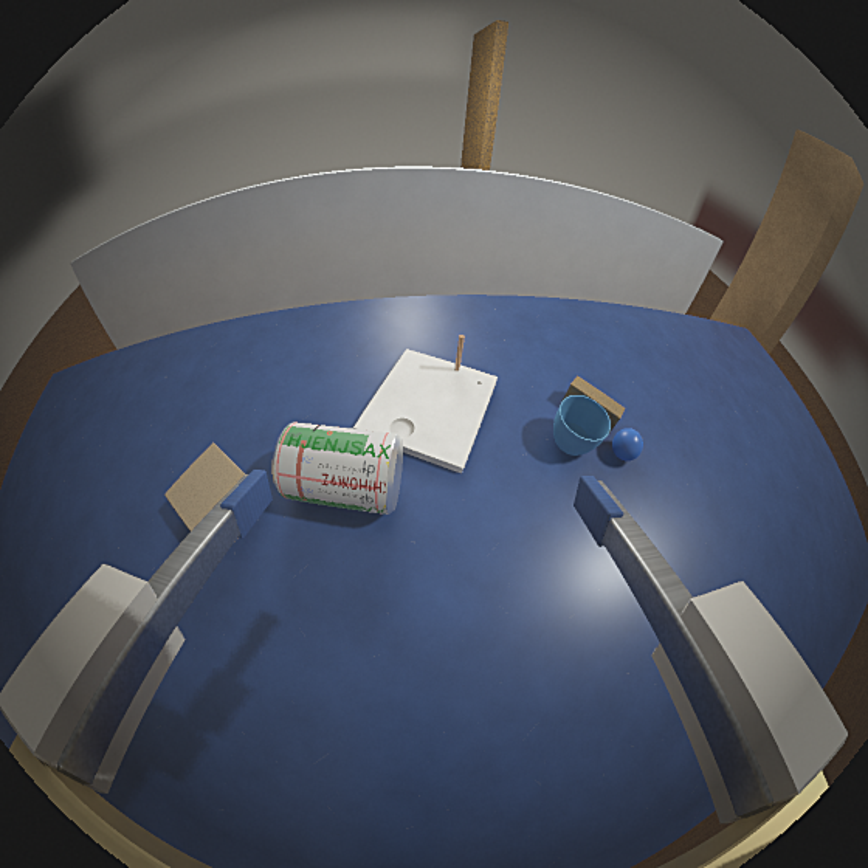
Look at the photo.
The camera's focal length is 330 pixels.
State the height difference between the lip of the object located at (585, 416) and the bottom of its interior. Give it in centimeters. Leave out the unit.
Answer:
4
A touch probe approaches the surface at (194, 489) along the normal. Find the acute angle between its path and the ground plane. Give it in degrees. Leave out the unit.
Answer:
90
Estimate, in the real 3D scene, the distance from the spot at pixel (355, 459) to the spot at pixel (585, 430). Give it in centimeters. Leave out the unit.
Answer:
28
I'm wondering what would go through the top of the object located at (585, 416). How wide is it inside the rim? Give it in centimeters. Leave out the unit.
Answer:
6
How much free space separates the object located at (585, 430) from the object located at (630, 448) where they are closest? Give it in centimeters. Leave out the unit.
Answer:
2
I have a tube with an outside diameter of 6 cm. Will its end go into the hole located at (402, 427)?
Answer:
No.
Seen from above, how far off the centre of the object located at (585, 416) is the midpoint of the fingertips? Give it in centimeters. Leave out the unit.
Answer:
25
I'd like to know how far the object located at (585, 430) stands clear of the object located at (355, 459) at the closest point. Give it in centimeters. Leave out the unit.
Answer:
17
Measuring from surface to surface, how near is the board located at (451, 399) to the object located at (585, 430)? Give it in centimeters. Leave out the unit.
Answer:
8
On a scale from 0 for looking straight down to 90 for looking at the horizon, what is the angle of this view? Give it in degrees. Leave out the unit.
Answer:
35
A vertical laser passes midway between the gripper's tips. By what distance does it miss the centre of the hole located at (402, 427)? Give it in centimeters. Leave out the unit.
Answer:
17
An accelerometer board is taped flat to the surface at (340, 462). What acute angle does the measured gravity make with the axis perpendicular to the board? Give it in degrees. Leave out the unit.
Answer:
21
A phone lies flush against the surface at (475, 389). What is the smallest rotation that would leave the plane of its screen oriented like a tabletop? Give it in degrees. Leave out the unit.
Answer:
1
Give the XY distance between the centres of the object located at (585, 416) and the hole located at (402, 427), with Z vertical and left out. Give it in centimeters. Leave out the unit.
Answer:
20
